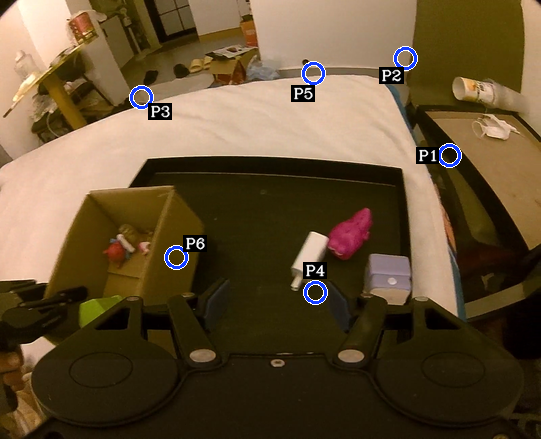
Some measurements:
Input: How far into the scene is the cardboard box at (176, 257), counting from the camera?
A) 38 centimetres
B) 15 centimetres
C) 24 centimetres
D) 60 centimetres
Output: C) 24 centimetres
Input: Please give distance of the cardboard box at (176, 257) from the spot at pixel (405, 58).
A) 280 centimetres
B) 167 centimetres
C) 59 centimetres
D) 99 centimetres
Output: B) 167 centimetres
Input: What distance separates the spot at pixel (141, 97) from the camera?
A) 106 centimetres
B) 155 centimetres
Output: B) 155 centimetres
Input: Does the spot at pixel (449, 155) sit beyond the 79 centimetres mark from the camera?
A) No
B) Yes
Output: A) No
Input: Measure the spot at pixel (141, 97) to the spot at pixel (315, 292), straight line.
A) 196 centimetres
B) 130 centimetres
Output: A) 196 centimetres
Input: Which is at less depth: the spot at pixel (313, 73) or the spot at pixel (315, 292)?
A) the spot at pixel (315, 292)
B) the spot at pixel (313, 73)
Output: A) the spot at pixel (315, 292)
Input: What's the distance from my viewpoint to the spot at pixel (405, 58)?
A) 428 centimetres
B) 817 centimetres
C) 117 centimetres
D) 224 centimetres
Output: C) 117 centimetres
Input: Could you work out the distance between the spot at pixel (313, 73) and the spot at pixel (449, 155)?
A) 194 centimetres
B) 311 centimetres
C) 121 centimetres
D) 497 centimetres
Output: C) 121 centimetres
